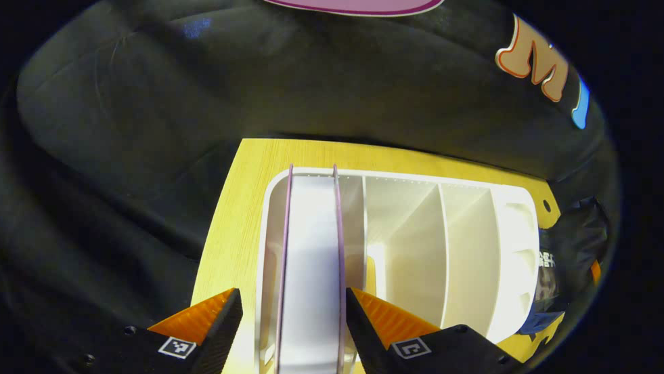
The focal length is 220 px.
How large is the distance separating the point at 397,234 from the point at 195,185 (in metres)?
0.395

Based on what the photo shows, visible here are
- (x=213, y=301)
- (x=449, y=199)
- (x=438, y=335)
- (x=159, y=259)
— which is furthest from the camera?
(x=159, y=259)

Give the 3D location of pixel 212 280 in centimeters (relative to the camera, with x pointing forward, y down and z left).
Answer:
(24.8, 15.1, 16.7)

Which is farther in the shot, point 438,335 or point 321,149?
point 321,149

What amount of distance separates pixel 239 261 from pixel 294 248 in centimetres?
20.6

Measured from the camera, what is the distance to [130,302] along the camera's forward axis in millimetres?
269

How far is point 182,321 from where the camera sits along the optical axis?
6.8 centimetres

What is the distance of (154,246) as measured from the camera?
1.224 feet

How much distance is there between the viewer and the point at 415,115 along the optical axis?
14.40 inches

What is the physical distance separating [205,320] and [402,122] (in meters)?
0.429

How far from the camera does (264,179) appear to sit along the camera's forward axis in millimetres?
374

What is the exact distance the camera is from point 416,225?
0.257 metres

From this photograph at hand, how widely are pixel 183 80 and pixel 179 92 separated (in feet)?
0.078

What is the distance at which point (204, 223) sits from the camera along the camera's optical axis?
44.2 centimetres

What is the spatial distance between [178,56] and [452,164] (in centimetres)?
60.1

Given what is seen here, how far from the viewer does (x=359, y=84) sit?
0.310m

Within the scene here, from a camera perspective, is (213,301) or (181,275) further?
(181,275)

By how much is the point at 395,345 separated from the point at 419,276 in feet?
0.623

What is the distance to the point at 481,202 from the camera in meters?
0.228

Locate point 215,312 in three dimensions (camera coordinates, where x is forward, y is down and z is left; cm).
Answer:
(8.8, 7.8, 6.2)

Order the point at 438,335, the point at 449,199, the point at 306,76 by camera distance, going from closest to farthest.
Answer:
the point at 438,335
the point at 449,199
the point at 306,76

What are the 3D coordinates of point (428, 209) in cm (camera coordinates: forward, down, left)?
(23.3, 2.7, -11.3)
